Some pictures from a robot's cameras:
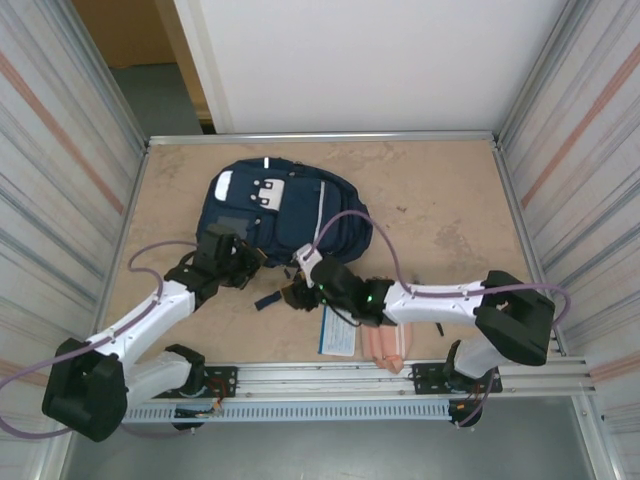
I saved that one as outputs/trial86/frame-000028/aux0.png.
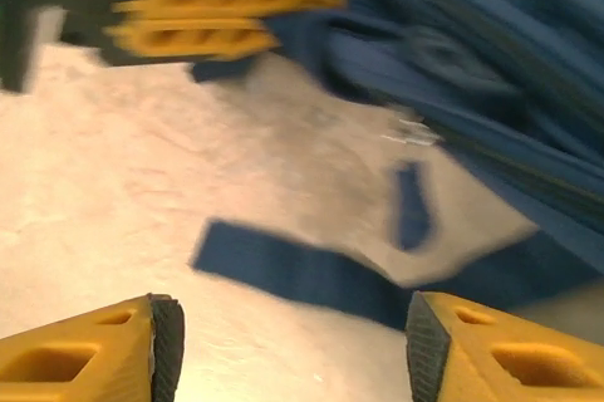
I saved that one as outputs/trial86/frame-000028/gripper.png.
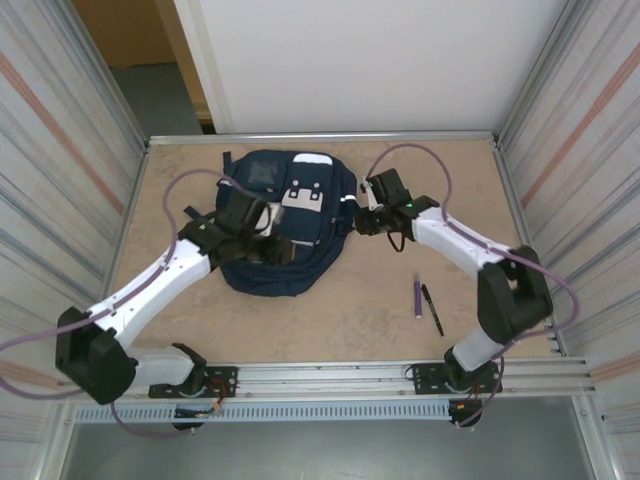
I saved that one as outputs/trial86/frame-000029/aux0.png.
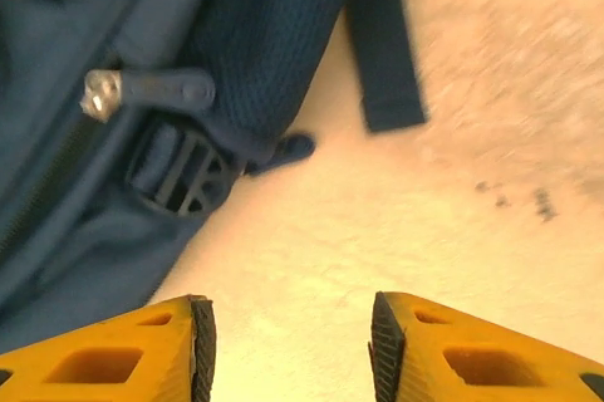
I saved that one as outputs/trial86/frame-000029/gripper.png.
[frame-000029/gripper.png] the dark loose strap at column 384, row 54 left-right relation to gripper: right
